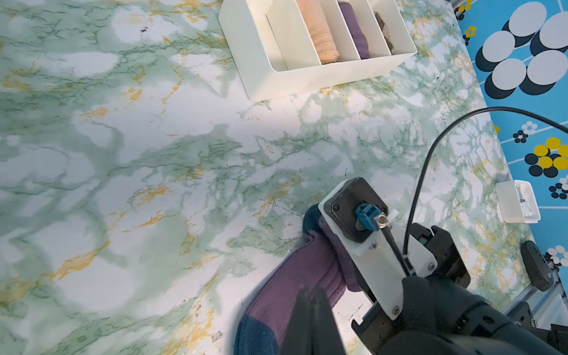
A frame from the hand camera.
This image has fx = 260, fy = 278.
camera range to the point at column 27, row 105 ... 9.0 inches.
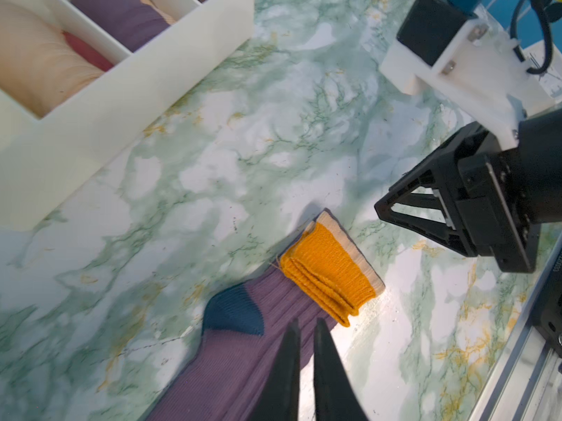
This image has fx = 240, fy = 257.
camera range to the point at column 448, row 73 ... 4.9 inches.
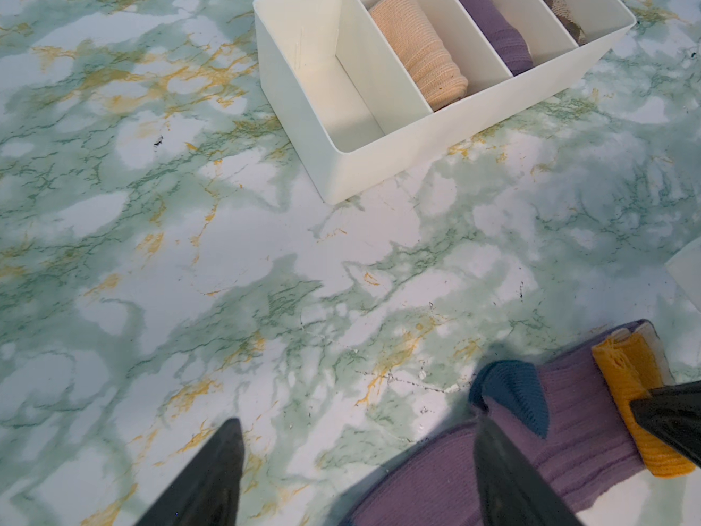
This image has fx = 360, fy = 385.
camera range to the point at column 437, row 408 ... 9.6 inches.
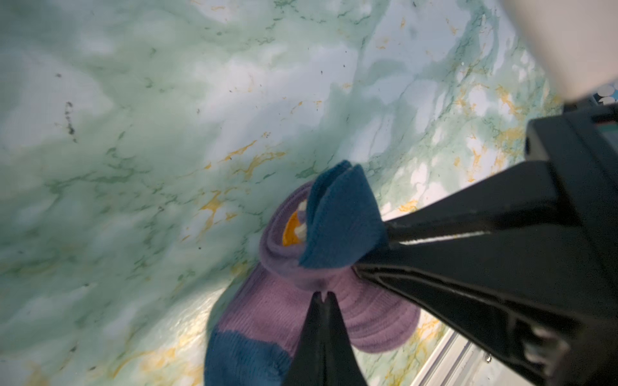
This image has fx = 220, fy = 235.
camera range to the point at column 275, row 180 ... 5.0 inches.
